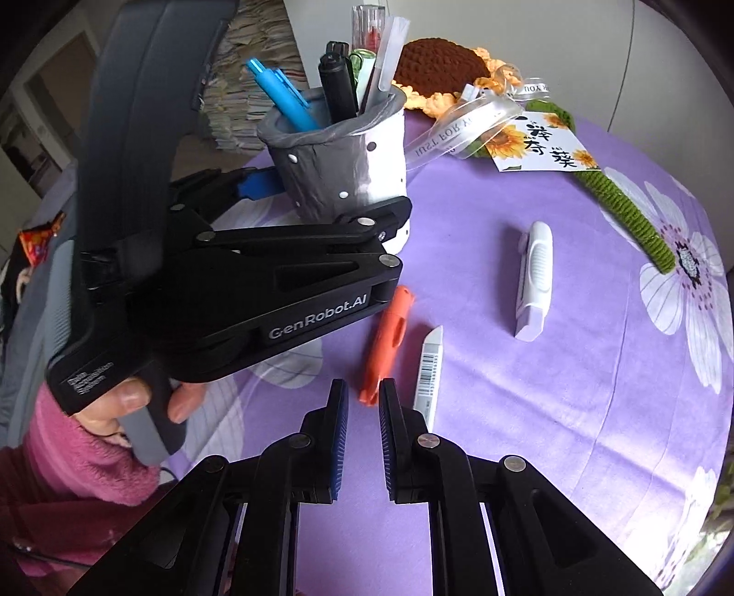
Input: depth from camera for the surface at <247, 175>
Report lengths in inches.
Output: 5.5 inches
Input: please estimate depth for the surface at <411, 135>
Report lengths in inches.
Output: 9.6 inches
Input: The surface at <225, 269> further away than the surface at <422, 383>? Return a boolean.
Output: false
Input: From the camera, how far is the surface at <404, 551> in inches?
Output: 4.2 inches
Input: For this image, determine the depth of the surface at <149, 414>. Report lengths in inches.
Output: 4.0 inches
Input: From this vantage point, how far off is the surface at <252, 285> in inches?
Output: 2.8 inches
